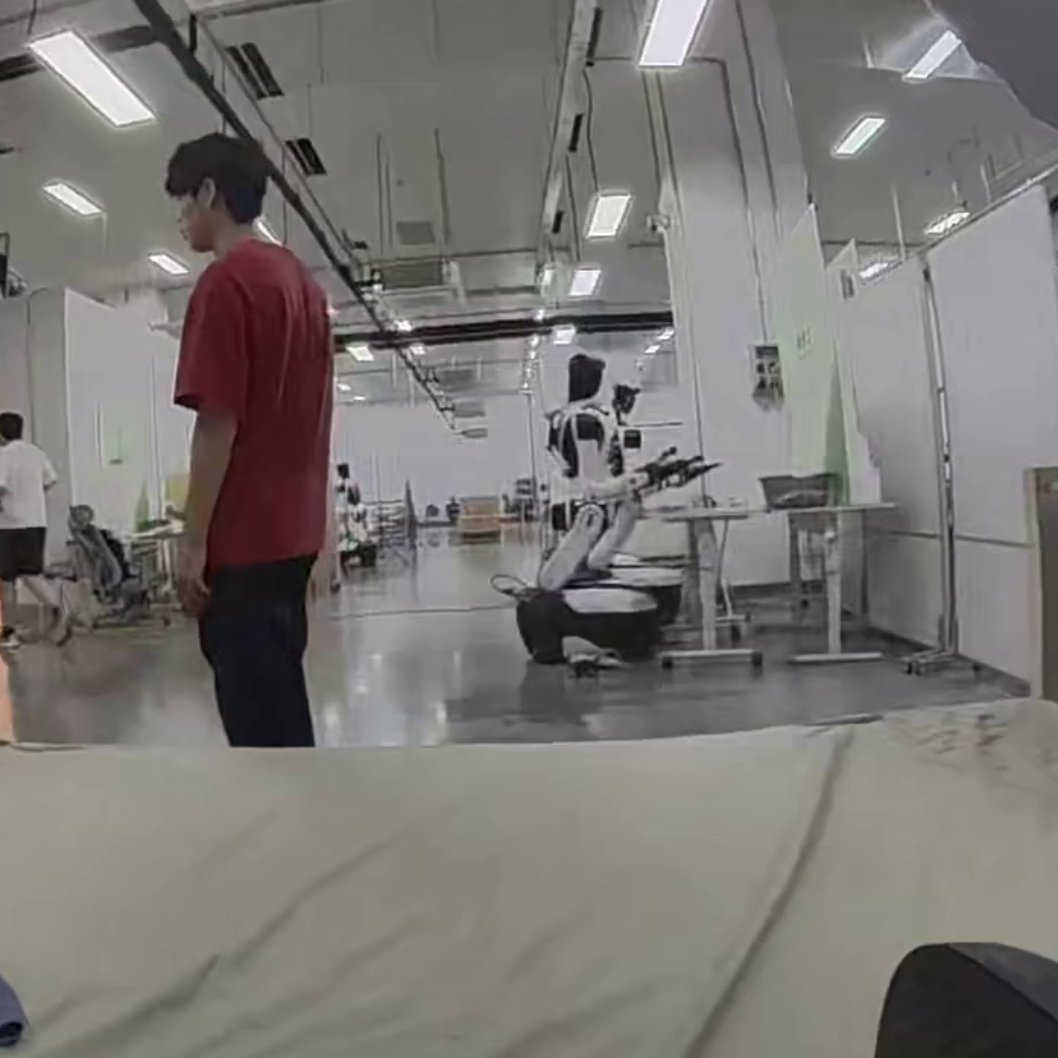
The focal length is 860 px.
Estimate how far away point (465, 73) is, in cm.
742.2
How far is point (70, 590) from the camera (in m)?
6.93
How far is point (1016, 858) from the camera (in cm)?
65.9
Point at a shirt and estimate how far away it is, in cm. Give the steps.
Location: (256, 338)
Edges: (250, 237), (257, 562)
Span in the image = sqrt((257 - 250)^2 + (562 - 237)^2) = 325 px
Real span ≈ 66.8 cm
Distance = focal length * real span / span in the image = 860 * 66.8 / 325 = 176.8 cm
